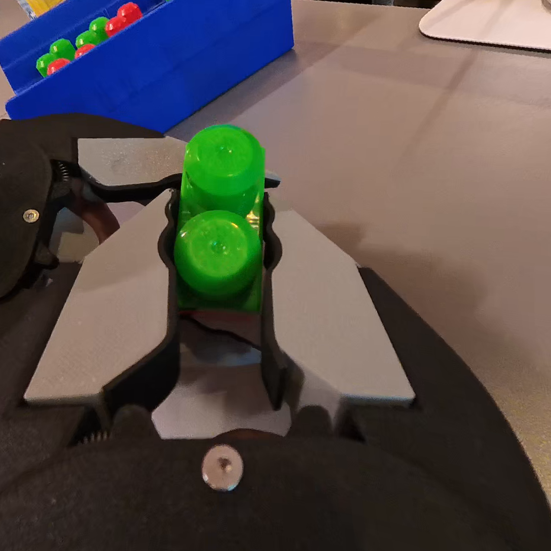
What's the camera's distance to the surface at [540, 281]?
Approximately 19 centimetres.
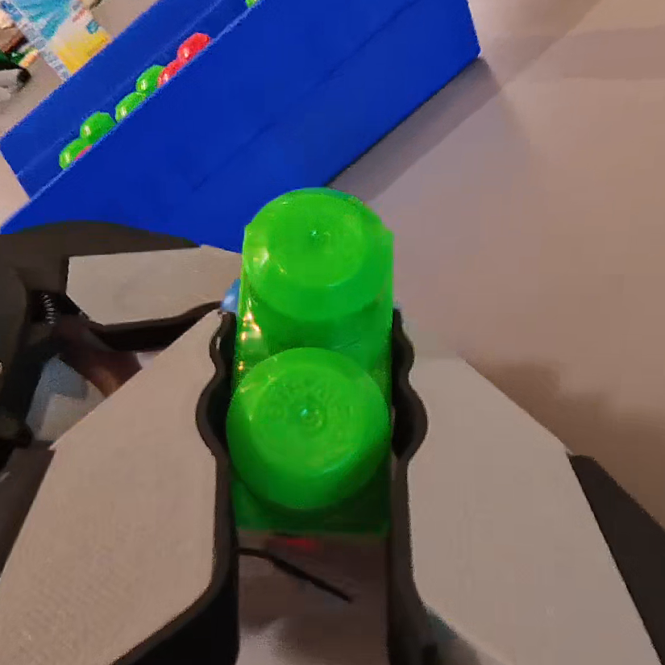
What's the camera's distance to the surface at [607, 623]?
Approximately 7 centimetres.
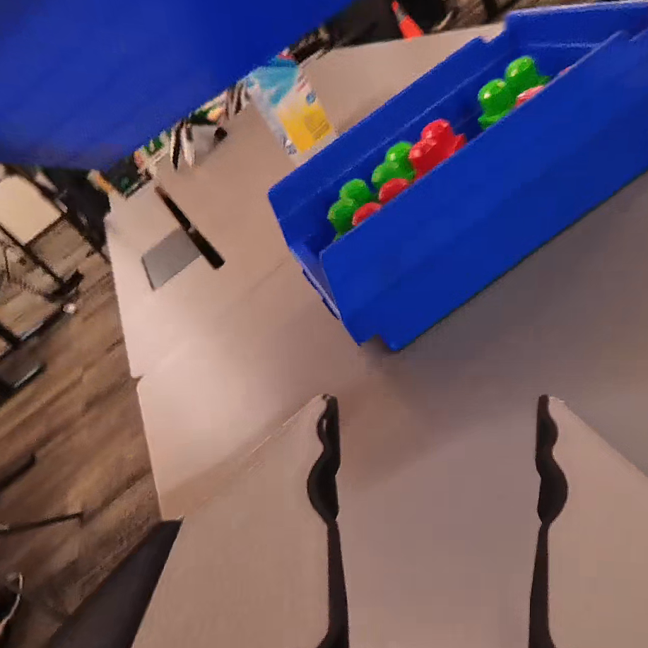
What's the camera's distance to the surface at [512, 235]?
Approximately 43 centimetres.
